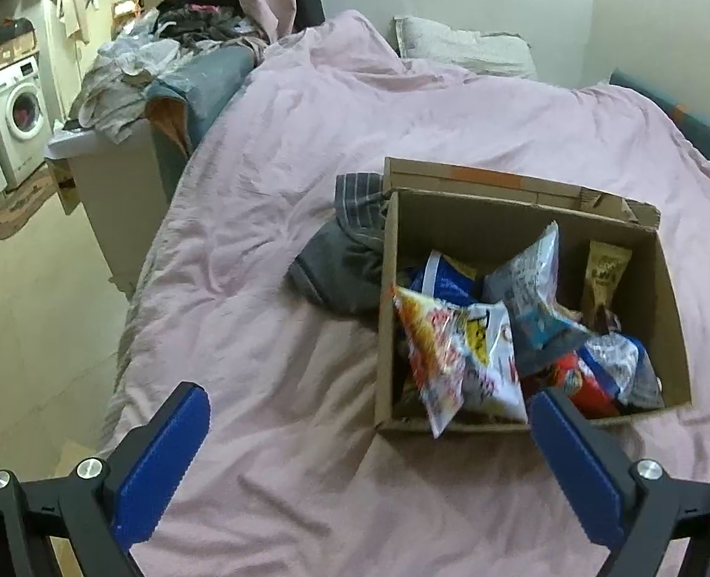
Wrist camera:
Q1. How far off is the open cardboard box at column 669, row 309 from the brown packet at column 603, row 271 in centimetres? Round it.
A1. It comes to 8cm.

Q2. How far is the pillow at column 464, row 47 from me, looking through this camera in centimetres? Round it.
A2. About 127cm.

Q3. Distance of the brown packet at column 603, row 271 from the lens in centimetres? Round it.
A3. I'd estimate 32cm.

Q4. Estimate the distance from the camera to the open cardboard box at column 669, row 309. Report lengths in centimetres. Round it.
A4. Somewhere near 27cm.

Q5. Please tell me the depth of point column 244, row 59 as seen from the camera. Report lengths in centimetres. Round it.
A5. About 65cm.

